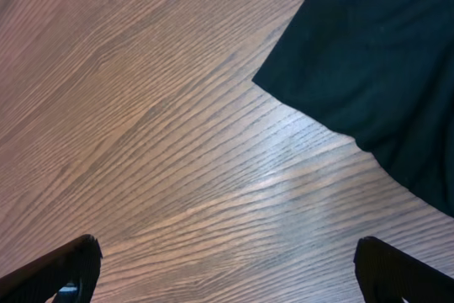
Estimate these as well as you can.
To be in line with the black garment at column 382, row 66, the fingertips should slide 11.8 centimetres to the right.
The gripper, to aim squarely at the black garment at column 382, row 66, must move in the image up.
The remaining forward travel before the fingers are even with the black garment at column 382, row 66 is 14.4 centimetres.
